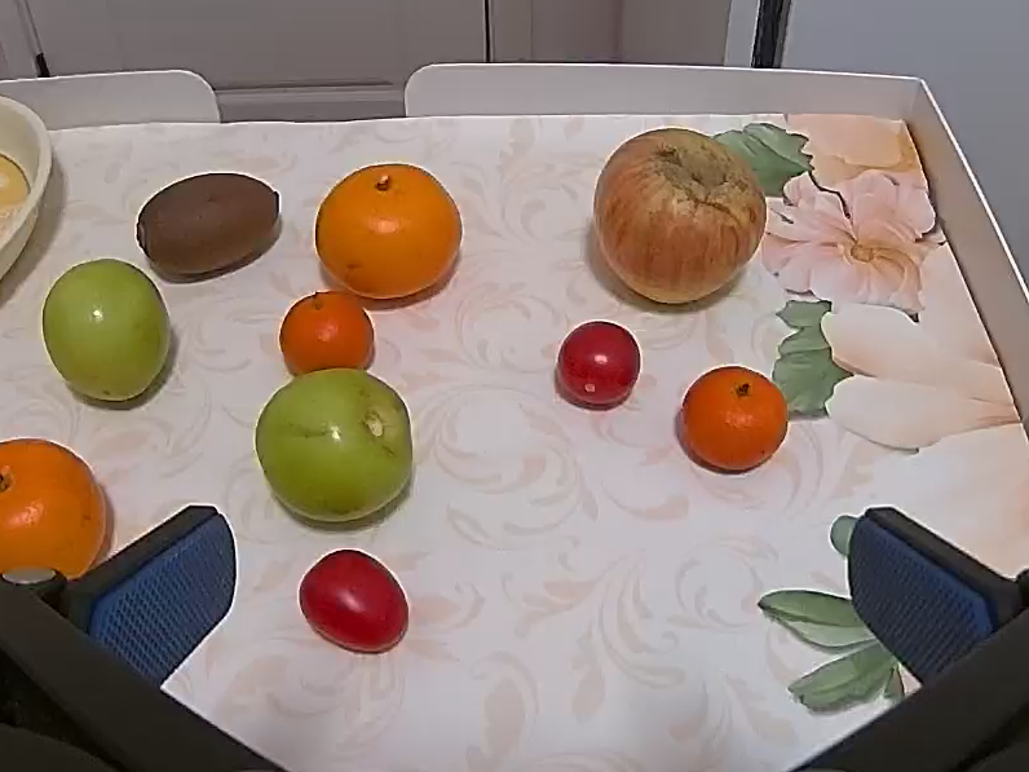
### If the red-yellow apple and the kiwi were both pushed rightward across the camera's view, which of the kiwi or the red-yellow apple would be in the lead?
the red-yellow apple

### Once the photo is flipped top to bottom, which side of the frame holds the red-yellow apple, left or right?
right

